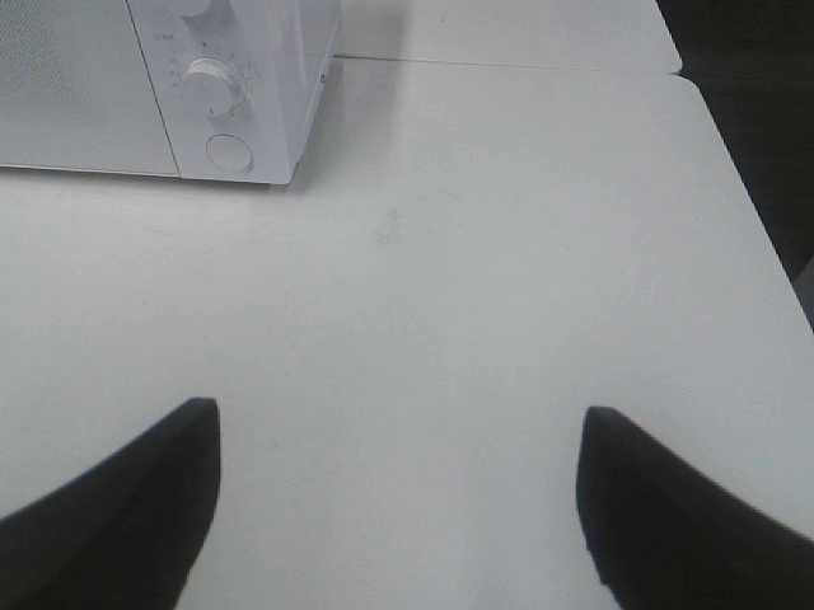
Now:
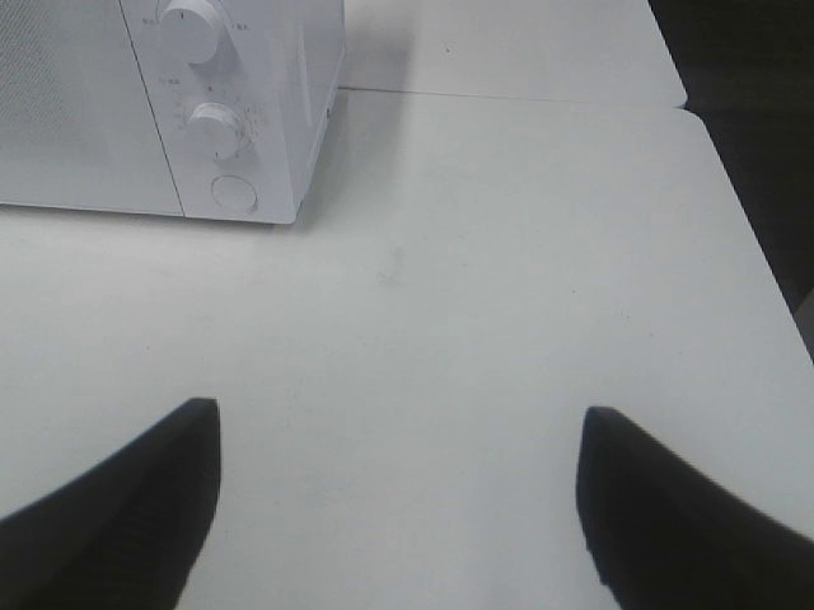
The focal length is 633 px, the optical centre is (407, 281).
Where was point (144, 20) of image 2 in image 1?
out of view
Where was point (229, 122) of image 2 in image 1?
[224, 78]
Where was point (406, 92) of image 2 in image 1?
[401, 60]
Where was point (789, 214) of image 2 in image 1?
[788, 193]
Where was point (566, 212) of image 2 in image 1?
[561, 173]
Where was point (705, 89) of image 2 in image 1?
[705, 69]
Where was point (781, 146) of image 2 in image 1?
[780, 127]
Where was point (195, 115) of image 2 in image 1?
[189, 70]
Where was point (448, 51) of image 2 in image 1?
[443, 20]
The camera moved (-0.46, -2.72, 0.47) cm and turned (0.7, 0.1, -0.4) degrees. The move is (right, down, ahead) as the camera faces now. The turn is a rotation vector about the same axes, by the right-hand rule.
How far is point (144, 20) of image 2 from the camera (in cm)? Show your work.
In image 1: out of view, so can't triangulate
Estimated depth ≈ 40.9 cm
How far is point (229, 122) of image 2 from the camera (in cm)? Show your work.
In image 1: (224, 78)
Lens distortion: small
Corrected for the turn = (224, 78) rotated by (-0.7, -0.1, 0.4) degrees = (225, 85)
Disparity in y = 85 − 122 = -37 px
Pixels from centre = 85 − 281 = -196 px
Depth = (focal length × move down − pixels from centre × move ahead) / disparity = (633 × (-2.72) − (-196) × 0.47) / (-37) = (-1721.76 − (-92.12)) / (-37) = -1629.64 / (-37) = 44.0 cm
